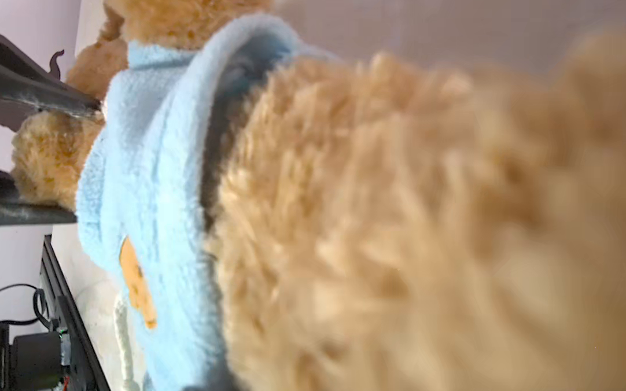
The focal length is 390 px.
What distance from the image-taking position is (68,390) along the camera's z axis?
0.42 meters

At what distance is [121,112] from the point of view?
0.12m

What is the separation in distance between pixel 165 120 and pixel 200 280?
36 mm

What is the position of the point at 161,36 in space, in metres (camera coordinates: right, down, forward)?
(-0.049, -0.048, 0.117)

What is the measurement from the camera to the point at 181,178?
0.07m

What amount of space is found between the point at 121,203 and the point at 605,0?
13.7 cm

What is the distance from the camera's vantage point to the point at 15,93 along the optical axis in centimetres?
14.2

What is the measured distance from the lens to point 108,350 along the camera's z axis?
0.36 metres

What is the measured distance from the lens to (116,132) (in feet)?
0.38

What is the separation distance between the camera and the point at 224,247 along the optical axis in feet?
0.24

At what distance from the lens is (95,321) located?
402 millimetres

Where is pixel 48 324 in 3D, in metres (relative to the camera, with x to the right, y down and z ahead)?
(-0.367, 0.169, 0.484)

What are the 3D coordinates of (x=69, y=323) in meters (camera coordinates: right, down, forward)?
(-0.315, 0.155, 0.455)

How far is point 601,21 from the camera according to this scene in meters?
0.11

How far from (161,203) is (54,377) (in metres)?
0.48

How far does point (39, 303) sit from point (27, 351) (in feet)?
0.55
